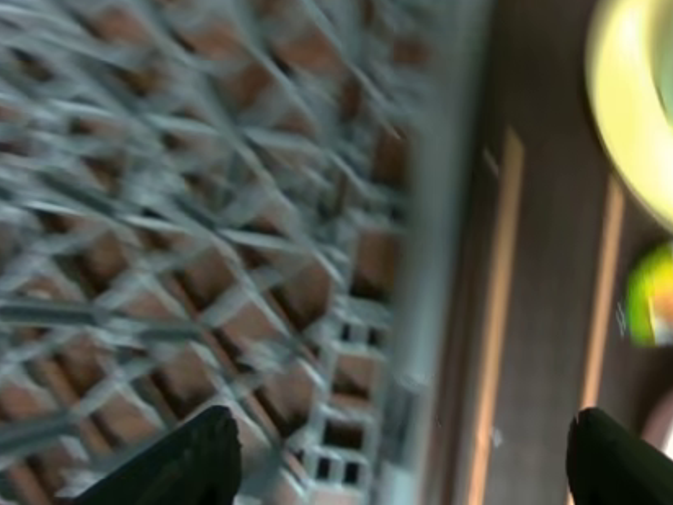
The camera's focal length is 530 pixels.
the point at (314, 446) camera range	269 mm
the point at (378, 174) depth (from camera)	292 mm
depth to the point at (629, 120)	282 mm
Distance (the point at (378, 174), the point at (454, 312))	87 mm
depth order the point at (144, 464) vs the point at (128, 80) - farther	The point at (128, 80)
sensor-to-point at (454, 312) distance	279 mm
